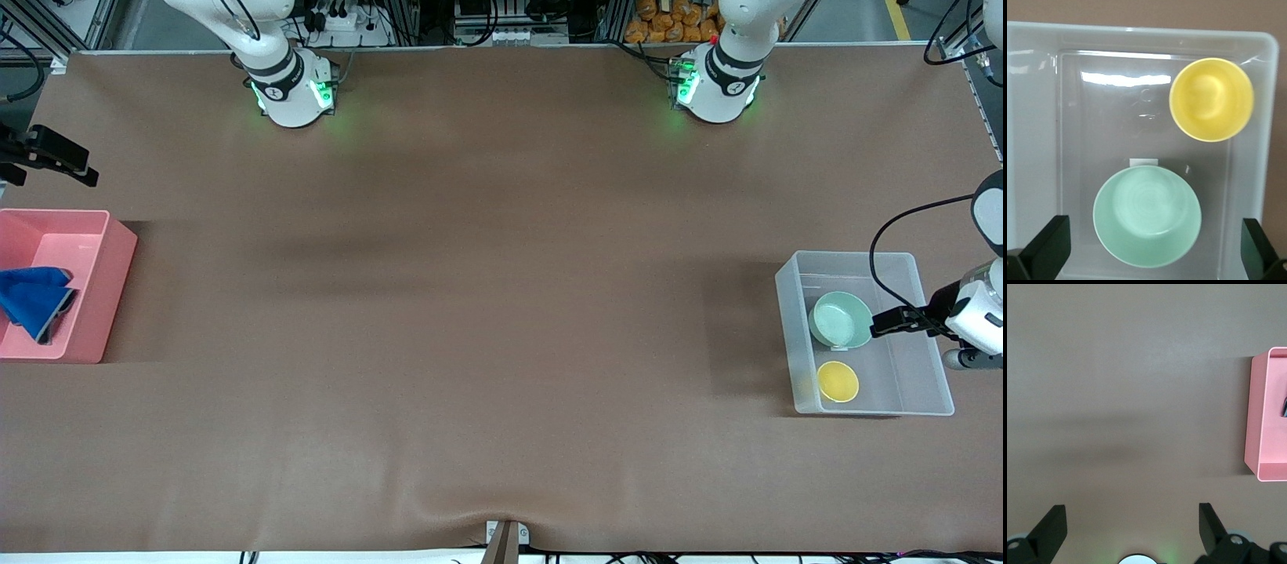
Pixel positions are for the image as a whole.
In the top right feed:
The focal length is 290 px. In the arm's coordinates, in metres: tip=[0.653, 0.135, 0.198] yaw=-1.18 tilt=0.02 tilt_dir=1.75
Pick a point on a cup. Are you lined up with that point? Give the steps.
Cup: at (1211, 99)
Going straight down, the gripper lands at: (1170, 161)
Error right in the image ≈ 0.051 m
Error up in the image ≈ 0.075 m
Image right, in the arm's axes = (cos(yaw), sin(yaw)) = (cos(-1.18), sin(-1.18)) = (0.381, -0.925)
Image up, in the arm's axes = (-sin(yaw), cos(yaw)) = (0.925, 0.381)
Move = error right × image right + error up × image up = 0.051 × (0.381, -0.925) + 0.075 × (0.925, 0.381) = (0.089, -0.019) m
Target = tip + move = (0.653, 0.135) + (0.089, -0.019) = (0.742, 0.116) m
Distance to move = √(0.089² + (-0.019)²) = 0.091 m
Lined up (within 0.02 m)? 0.091 ≥ 0.02, so no
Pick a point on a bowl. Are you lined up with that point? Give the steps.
Bowl: at (1148, 215)
Going straight down, the gripper lands at: (1170, 161)
Error right in the image ≈ -0.029 m
Error up in the image ≈ -0.069 m
Image right, in the arm's axes = (cos(yaw), sin(yaw)) = (cos(-1.18), sin(-1.18)) = (0.381, -0.925)
Image up, in the arm's axes = (-sin(yaw), cos(yaw)) = (0.925, 0.381)
Move = error right × image right + error up × image up = -0.029 × (0.381, -0.925) + (-0.069) × (0.925, 0.381) = (-0.075, 0.001) m
Target = tip + move = (0.653, 0.135) + (-0.075, 0.001) = (0.578, 0.136) m
Distance to move = √((-0.075)² + 0.001²) = 0.075 m
Lined up (within 0.02 m)? 0.075 ≥ 0.02, so no
